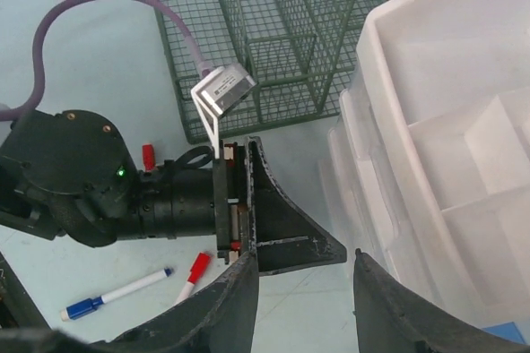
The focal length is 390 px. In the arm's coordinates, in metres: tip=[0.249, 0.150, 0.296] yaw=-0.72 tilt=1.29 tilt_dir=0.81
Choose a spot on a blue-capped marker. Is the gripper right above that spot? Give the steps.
Blue-capped marker: pixel (86, 306)
Where the gripper would land: (273, 334)
Gap right in the picture ≈ -0.190 m
Gap up in the picture ≈ 0.022 m
Picture right, in the arm's axes = (cos(yaw), sin(yaw)) = (cos(-0.72), sin(-0.72)) = (0.752, -0.659)
Picture up, in the arm's axes = (-sin(yaw), cos(yaw)) = (0.659, 0.752)
Move = gap right × picture right + gap up × picture up = -0.190 × (0.752, -0.659) + 0.022 × (0.659, 0.752) = (-0.128, 0.142) m
Target = tip + move = (0.249, 0.150) + (-0.128, 0.142) = (0.121, 0.292) m
Length of the move = √((-0.128)² + 0.142²) = 0.191 m
Lined up (within 0.02 m)? 0.191 ≥ 0.02, so no
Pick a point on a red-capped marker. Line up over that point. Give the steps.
Red-capped marker: pixel (202, 262)
Where the gripper would land: (273, 334)
Gap right in the picture ≈ -0.080 m
Gap up in the picture ≈ 0.073 m
Picture right, in the arm's axes = (cos(yaw), sin(yaw)) = (cos(-0.72), sin(-0.72)) = (0.752, -0.659)
Picture up, in the arm's axes = (-sin(yaw), cos(yaw)) = (0.659, 0.752)
Move = gap right × picture right + gap up × picture up = -0.080 × (0.752, -0.659) + 0.073 × (0.659, 0.752) = (-0.012, 0.108) m
Target = tip + move = (0.249, 0.150) + (-0.012, 0.108) = (0.237, 0.258) m
Length of the move = √((-0.012)² + 0.108²) = 0.109 m
Already lined up (within 0.02 m)? 0.109 ≥ 0.02, so no
